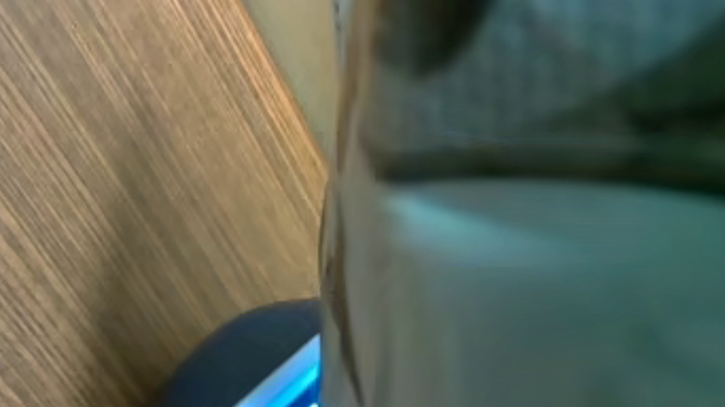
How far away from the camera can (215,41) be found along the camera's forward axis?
28.7 cm

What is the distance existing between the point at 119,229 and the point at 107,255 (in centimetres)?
1.0

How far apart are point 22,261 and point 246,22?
0.467 feet

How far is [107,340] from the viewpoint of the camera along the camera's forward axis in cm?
23.0

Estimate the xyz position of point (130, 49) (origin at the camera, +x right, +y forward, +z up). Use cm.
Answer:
(-8.5, 25.6, 5.6)

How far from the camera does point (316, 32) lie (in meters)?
0.30

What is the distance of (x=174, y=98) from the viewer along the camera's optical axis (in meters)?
0.27

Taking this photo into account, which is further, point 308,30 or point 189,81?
point 308,30

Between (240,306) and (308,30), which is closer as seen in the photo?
(240,306)

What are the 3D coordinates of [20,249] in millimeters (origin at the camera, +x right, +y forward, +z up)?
(-107, 214, -14)

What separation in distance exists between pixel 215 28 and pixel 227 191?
68 mm

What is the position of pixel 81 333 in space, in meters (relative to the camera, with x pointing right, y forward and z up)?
(-0.092, 0.224, -0.043)

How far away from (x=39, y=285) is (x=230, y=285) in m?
0.07

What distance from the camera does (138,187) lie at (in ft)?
0.82

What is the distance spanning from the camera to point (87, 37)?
0.801 ft

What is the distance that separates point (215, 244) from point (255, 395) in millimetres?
97

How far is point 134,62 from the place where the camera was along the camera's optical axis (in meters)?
0.26

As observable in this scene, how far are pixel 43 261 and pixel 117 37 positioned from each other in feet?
0.28

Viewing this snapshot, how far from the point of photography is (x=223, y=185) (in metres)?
0.28

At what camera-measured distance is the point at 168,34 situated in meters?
0.27
